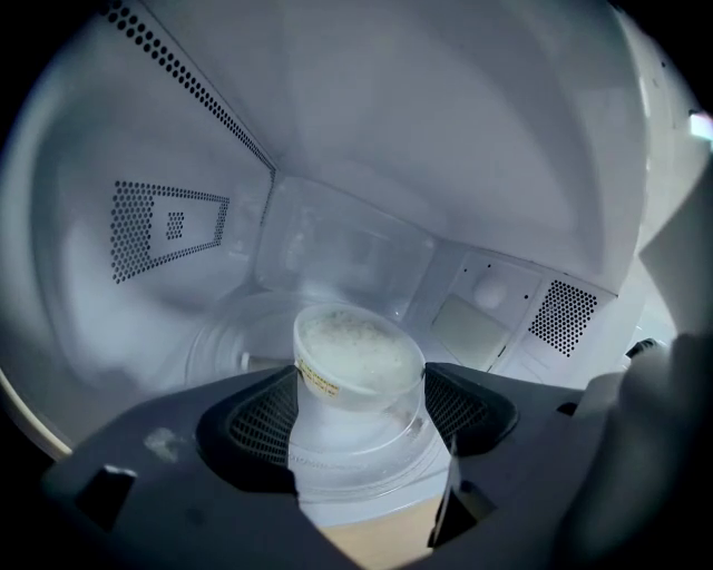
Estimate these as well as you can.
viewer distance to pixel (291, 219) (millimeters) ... 212
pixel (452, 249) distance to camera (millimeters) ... 237
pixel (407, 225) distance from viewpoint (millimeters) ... 248
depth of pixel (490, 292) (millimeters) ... 168
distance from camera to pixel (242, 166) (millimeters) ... 117
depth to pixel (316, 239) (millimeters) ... 231
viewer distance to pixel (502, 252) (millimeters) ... 166
